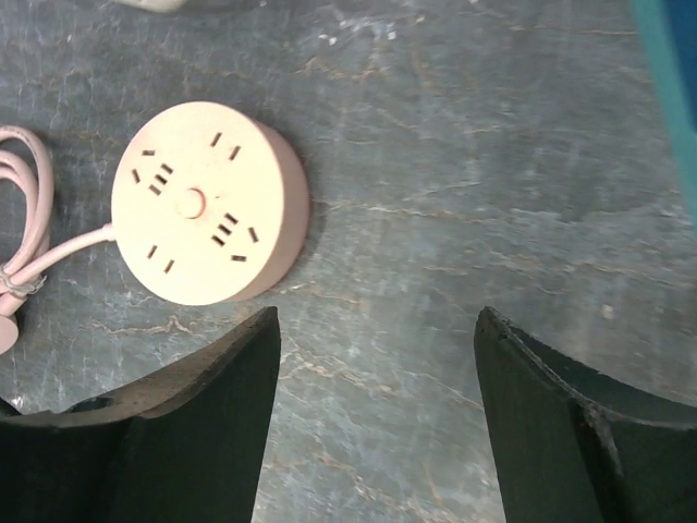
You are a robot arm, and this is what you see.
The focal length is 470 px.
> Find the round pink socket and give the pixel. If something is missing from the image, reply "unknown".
column 208, row 202
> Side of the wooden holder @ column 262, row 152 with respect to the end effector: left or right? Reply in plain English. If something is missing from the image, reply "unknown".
unknown
